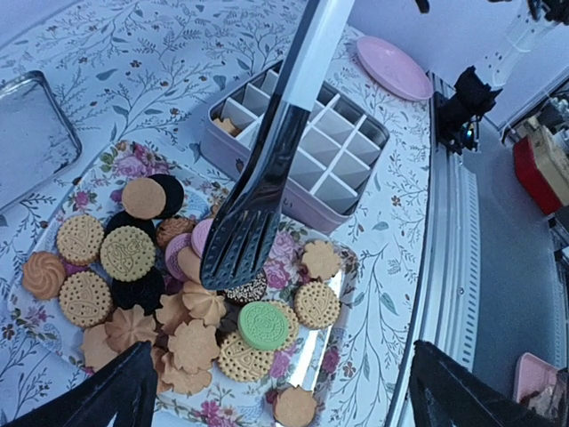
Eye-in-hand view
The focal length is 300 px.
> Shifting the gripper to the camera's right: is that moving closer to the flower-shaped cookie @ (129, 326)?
no
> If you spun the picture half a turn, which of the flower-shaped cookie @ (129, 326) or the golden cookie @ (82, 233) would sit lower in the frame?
the golden cookie
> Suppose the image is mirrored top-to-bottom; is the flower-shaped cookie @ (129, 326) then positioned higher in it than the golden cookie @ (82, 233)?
yes
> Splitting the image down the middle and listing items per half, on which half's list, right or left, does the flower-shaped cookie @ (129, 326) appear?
left
